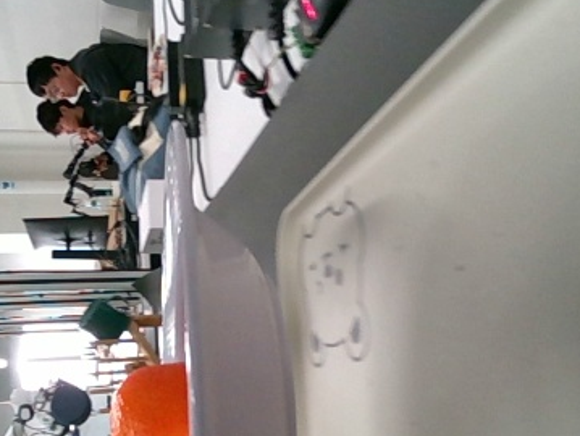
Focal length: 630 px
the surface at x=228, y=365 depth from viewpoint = 17cm
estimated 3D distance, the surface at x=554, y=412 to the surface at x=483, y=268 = 6cm
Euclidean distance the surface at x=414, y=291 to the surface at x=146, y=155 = 100cm
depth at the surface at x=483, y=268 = 24cm
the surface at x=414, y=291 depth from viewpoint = 29cm
